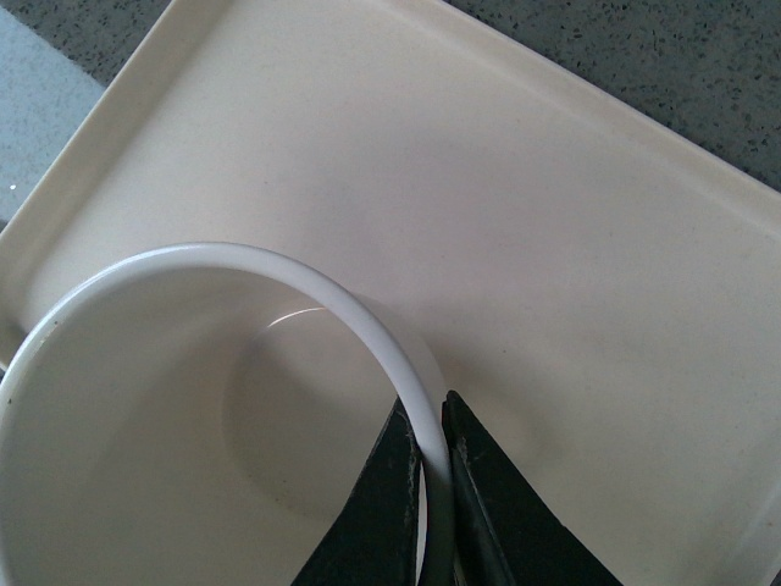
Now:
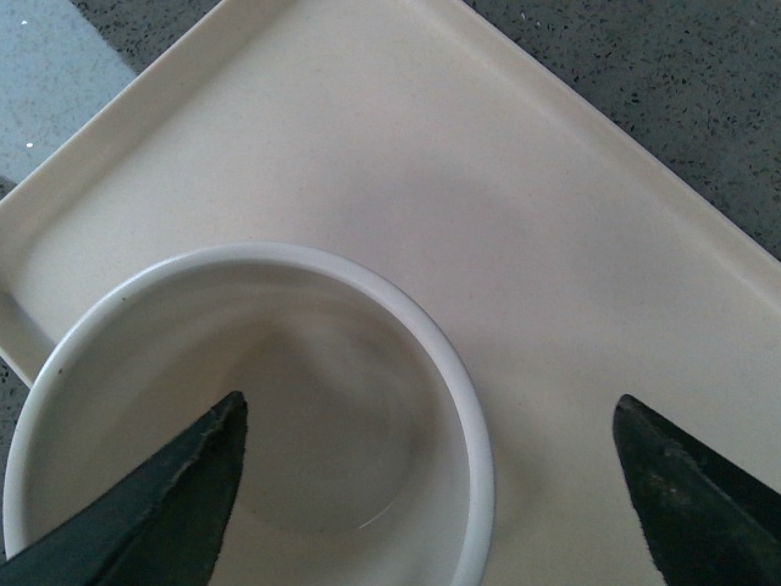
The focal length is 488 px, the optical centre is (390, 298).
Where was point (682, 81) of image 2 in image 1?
[623, 7]
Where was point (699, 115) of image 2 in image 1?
[645, 38]
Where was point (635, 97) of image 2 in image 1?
[577, 32]
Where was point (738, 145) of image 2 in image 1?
[689, 61]
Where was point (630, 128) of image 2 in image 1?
[576, 64]
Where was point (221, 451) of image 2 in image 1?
on the gripper
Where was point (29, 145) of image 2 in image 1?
[13, 187]
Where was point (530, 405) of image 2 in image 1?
[514, 352]
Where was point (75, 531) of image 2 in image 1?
on the gripper
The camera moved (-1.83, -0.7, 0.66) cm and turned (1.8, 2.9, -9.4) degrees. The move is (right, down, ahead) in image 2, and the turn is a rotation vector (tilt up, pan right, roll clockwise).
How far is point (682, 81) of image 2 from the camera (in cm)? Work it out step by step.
Match in image 1: (623, 7)
Lens distortion: small
With the camera's turn undone = (623, 7) rotated by (-1.8, -2.9, 9.4) degrees = (631, 72)
Parallax in x = 631 − 682 = -51 px
Pixels from centre = 631 − 390 = 241 px
Depth = (focal length × move right − pixels from centre × move ahead) ÷ parallax = (488 × (-1.83) − 241 × 0.66) ÷ (-51) = (-893.04 − 159.06) ÷ (-51) = -1052.1 ÷ (-51) = 20.6 cm
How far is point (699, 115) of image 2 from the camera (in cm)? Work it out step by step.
Match in image 1: (645, 38)
Lens distortion: small
With the camera's turn undone = (645, 38) rotated by (-1.8, -2.9, 9.4) degrees = (647, 105)
Parallax in x = 647 − 699 = -52 px
Pixels from centre = 647 − 390 = 257 px
Depth = (focal length × move right − pixels from centre × move ahead) ÷ parallax = (488 × (-1.83) − 257 × 0.66) ÷ (-52) = (-893.04 − 169.62) ÷ (-52) = -1062.66 ÷ (-52) = 20.4 cm
